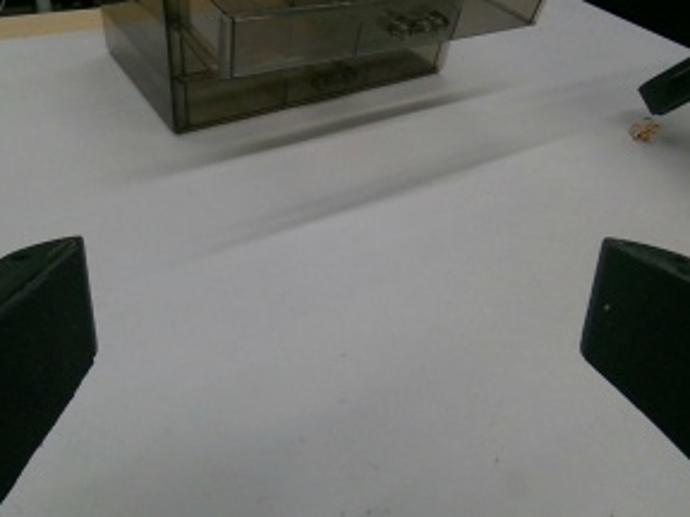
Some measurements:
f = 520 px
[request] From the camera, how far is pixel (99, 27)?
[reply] The camera is 43 centimeters from pixel (99, 27).
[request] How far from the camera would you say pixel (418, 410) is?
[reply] It's roughly 22 centimeters from the lens.
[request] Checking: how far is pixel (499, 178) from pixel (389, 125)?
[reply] approx 8 centimeters
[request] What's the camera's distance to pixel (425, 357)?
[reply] Roughly 23 centimeters from the viewpoint.
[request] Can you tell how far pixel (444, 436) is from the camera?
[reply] About 21 centimeters.
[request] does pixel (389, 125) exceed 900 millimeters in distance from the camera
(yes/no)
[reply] No.
